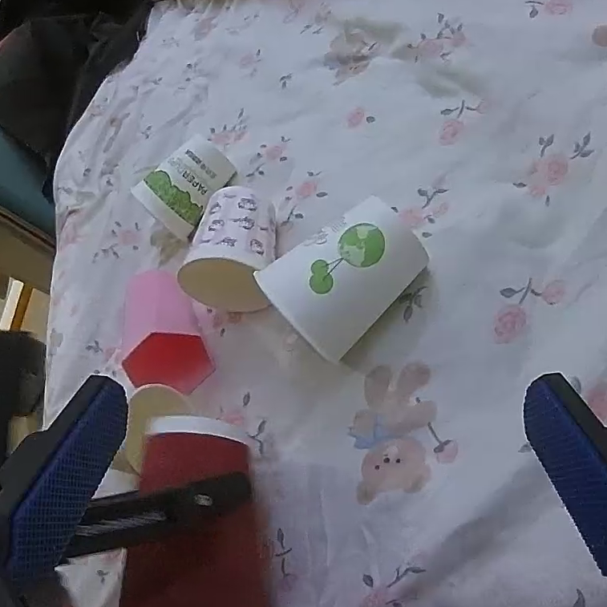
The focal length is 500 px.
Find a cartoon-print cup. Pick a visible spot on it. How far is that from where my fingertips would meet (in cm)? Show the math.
Where the fingertips would meet: at (329, 376), depth ≈ 12.9 cm
Cartoon-print cup: at (342, 276), depth ≈ 25.5 cm
Forward = object depth - fingertip depth = 25.5 - 12.9 = 12.6 cm
Right of the fingertips ≈ 0.8 cm
Down from the fingertips ≈ -1.8 cm
Total distance = √(forward² + right² + down²) = √(12.6² + 0.8² + (-1.8)²) = 12.8 cm
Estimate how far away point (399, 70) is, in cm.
38.5
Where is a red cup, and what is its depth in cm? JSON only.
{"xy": [195, 591], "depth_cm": 18.5}
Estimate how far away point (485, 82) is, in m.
0.319
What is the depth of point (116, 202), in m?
0.556
